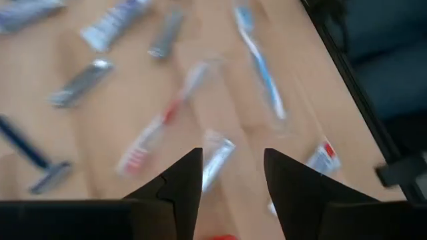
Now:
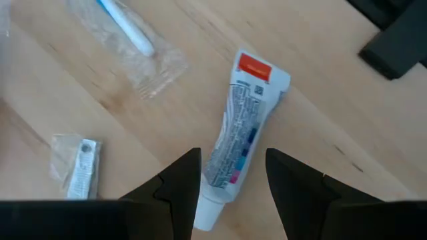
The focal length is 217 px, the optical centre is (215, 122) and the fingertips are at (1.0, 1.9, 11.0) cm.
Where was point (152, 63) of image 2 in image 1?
[282, 123]
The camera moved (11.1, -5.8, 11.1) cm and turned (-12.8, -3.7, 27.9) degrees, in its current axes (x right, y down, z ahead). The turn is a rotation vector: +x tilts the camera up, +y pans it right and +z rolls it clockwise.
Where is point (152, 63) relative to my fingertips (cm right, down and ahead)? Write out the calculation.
Match in image 1: (282, 123)
Lens distortion: small
With the camera's turn undone = (282, 123) rotated by (12.8, 3.7, -27.9) degrees = (280, 38)
Disparity in x = 280 − 152 = 128 px
Pixels from centre = 280 − 215 = 65 px
Depth = (focal length × move right − pixels from centre × move ahead) ÷ disparity = (217 × 11.1 − 65 × 11.1) ÷ 128 = (2408.7 − 721.5) ÷ 128 = 1687.2 ÷ 128 = 13.2 cm
Right of the camera = (x − centre x) × depth ÷ focal length = (152 − 215) × 13.2 ÷ 217 = -3.8 cm
Down from the camera = (y − centre y) × depth ÷ focal length = (63 − 122) × 13.2 ÷ 217 = -3.6 cm
Offset = (right, down, depth) − fingertips = (-3.8, -3.6, 13.2) − (1.0, 1.9, 11.0) = (-4.8, -5.5, 2.2) cm
Between the fingers? no
